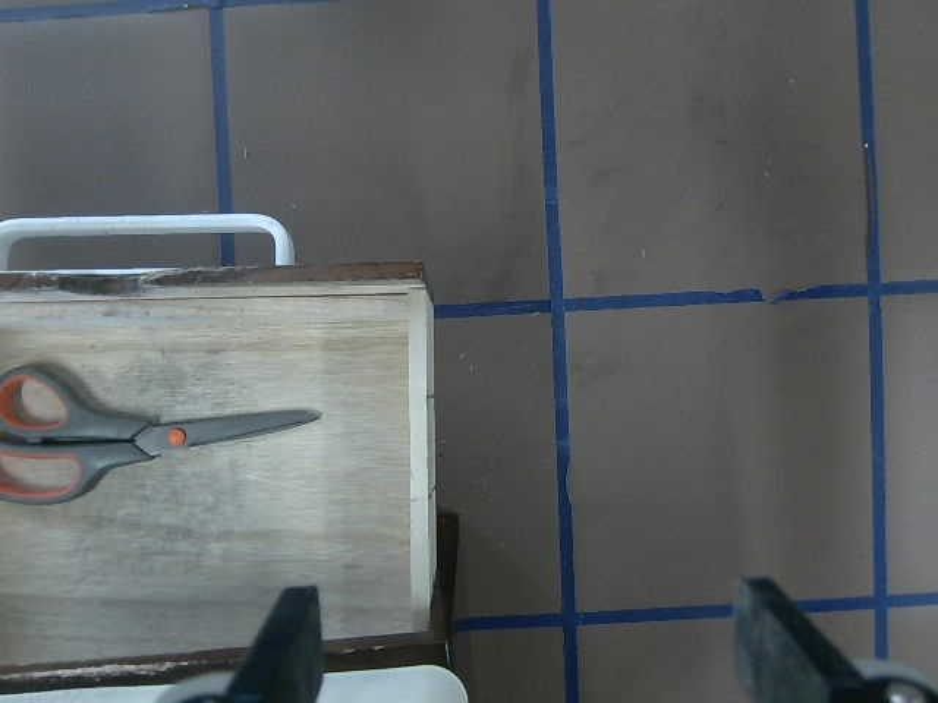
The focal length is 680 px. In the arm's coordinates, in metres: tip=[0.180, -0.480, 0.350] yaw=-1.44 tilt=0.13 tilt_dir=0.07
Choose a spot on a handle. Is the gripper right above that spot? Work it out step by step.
Handle: at (40, 475)
Where the gripper would land: (489, 444)
Offset right in the picture ≈ -0.262 m
Offset up in the picture ≈ 0.001 m
Picture right, in the arm's axes = (cos(yaw), sin(yaw)) = (cos(-1.44), sin(-1.44)) = (0.130, -0.991)
Picture up, in the arm's axes = (-sin(yaw), cos(yaw)) = (0.991, 0.130)
Move = offset right · picture right + offset up · picture up = -0.262 · (0.130, -0.991) + 0.001 · (0.991, 0.130) = (-0.033, 0.260) m
New position = tip + move = (0.180, -0.480) + (-0.033, 0.260) = (0.147, -0.220) m
Distance to move = √((-0.033)² + 0.260²) = 0.262 m
Lined up (within 0.02 m)? 0.262 ≥ 0.02, so no
